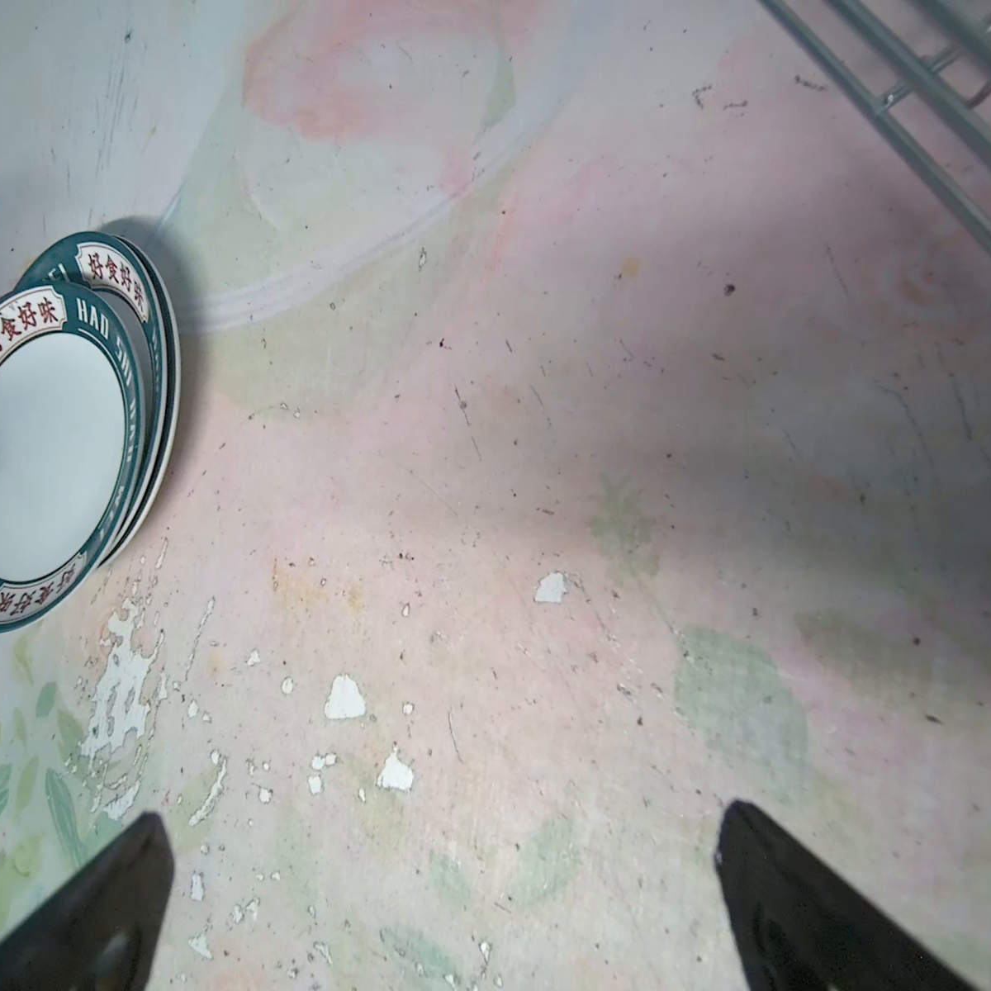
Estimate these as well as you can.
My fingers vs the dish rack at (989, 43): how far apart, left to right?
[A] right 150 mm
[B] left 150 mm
A
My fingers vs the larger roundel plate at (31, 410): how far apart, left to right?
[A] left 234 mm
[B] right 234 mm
A
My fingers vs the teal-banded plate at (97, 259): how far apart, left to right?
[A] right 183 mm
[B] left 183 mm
B
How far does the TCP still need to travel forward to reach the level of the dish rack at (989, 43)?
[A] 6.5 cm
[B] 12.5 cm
B
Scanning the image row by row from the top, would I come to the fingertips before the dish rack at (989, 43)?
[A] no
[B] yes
A
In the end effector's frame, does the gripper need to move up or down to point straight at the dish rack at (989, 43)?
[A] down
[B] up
B
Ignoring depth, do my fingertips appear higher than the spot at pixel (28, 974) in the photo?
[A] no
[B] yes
B
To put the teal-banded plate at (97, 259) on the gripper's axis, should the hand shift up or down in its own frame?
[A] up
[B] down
A
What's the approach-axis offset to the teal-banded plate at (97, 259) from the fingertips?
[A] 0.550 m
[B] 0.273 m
B
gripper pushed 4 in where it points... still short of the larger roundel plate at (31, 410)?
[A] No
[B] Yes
B
